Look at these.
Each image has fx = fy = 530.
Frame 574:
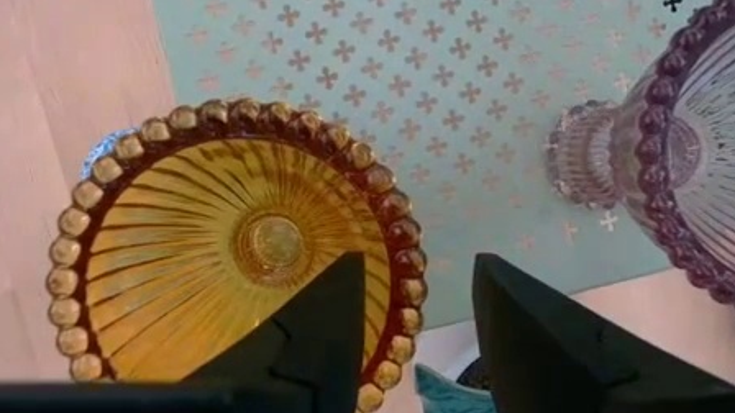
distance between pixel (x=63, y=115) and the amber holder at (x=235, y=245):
10 inches
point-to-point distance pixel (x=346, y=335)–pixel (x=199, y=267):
2 inches
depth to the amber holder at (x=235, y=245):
5 inches
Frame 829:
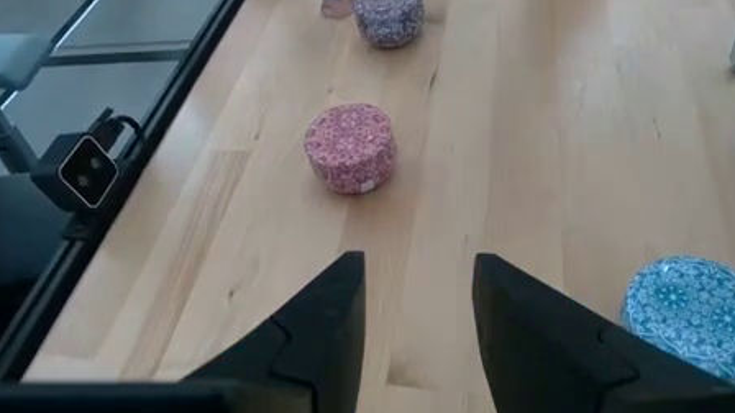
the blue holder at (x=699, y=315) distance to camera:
10 inches
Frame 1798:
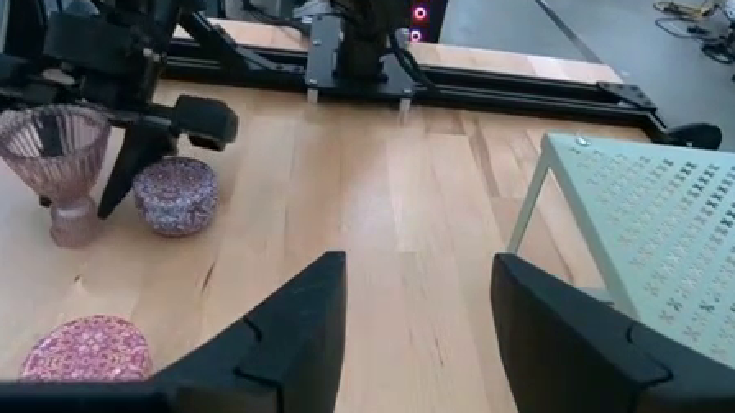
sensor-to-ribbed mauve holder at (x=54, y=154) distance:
15 inches
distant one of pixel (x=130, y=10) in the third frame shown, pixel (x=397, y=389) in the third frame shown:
Pixel (x=130, y=10) in the third frame shown
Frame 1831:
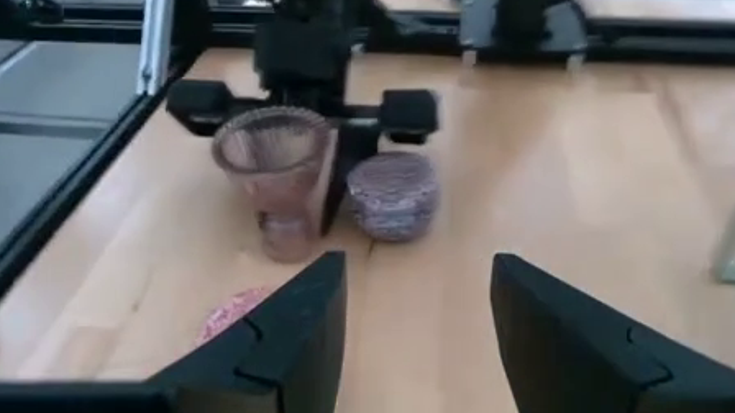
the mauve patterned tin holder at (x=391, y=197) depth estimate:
14 inches
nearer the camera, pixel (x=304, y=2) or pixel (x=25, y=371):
Pixel (x=25, y=371)
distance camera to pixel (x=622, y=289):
13 inches
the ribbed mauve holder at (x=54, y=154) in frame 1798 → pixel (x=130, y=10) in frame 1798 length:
5 inches
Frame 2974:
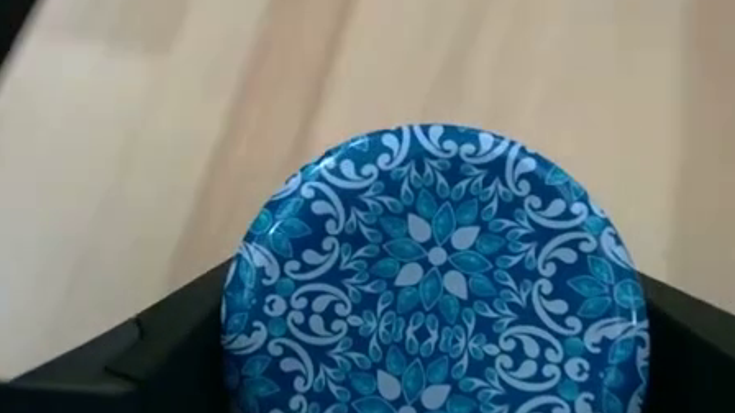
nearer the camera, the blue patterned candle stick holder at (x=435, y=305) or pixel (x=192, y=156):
The blue patterned candle stick holder at (x=435, y=305)
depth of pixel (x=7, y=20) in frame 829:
98 inches
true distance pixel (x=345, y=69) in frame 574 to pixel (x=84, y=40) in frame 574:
6 inches
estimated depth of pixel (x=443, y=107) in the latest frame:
6 inches
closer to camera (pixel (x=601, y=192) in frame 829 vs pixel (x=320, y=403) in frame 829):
Pixel (x=320, y=403) in frame 829
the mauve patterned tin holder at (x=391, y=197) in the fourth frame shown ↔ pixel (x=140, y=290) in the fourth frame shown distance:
7 inches
